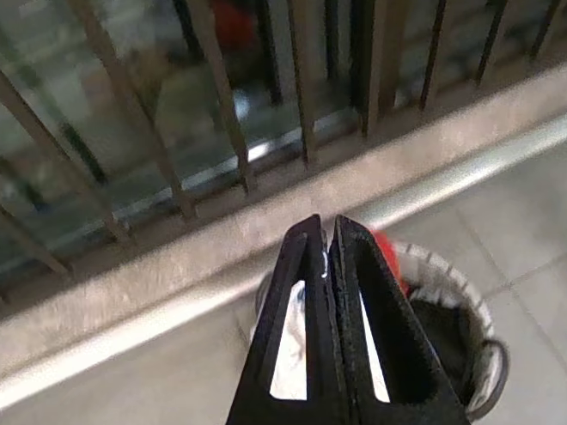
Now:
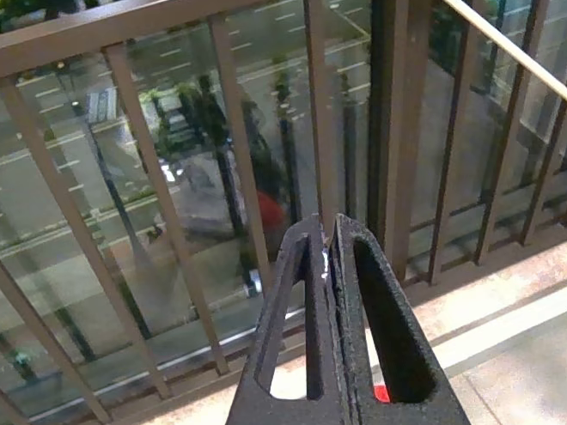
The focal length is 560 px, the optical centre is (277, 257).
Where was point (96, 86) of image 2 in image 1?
out of view
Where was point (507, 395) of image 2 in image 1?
[499, 226]
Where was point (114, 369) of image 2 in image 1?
[65, 221]
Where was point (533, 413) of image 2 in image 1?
[524, 245]
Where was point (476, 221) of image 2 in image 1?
[482, 31]
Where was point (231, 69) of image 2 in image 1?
out of view
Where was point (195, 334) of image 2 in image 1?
[153, 178]
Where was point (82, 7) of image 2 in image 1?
out of view
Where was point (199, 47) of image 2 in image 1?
out of view
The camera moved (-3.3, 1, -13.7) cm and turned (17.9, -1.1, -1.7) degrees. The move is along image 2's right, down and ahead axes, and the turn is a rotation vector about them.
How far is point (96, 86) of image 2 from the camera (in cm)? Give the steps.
Same point in image 1: out of view, so can't triangulate
Depth ≈ 68.6 cm
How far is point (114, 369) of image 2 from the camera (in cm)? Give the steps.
Same point in image 1: (65, 221)
Lens distortion: small
Without the rotation = (65, 221) rotated by (-17.9, 1.1, 1.7) degrees = (70, 392)
Disparity in x = 70 - 114 = -44 px
Pixels from centre = 70 - 277 = -207 px
Depth = (focal length * move right - pixels from centre * move ahead) / disparity = (560 * (-3.3) - (-207) * (-13.7)) / (-44) = (-1848 - 2835.9) / (-44) = -4683.9 / (-44) = 106.5 cm
